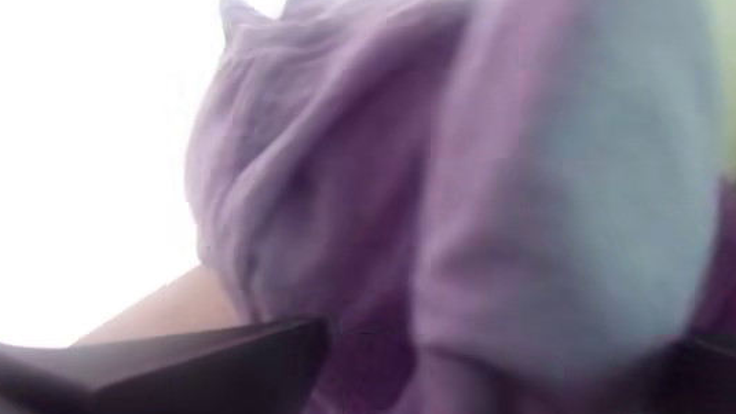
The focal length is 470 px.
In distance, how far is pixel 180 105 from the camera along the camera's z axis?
0.52m

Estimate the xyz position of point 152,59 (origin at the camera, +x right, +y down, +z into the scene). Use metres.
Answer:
(-0.247, -0.158, 0.469)

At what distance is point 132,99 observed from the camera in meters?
0.49

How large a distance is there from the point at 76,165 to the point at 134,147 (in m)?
0.09

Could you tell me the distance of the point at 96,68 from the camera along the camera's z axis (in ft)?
1.48

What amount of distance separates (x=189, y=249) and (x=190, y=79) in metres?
0.19

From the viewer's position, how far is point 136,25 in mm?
437

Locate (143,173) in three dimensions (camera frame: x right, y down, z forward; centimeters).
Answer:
(-28.8, -4.1, 55.3)

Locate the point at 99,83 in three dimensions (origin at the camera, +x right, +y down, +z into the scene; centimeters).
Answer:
(-31.3, -13.5, 46.3)

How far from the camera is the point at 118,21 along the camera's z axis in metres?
0.43

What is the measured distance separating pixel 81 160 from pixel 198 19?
0.749ft

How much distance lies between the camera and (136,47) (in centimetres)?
45.4

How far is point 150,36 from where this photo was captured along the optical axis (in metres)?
0.45

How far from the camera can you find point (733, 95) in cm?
79.9

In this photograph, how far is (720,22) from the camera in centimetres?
64.8
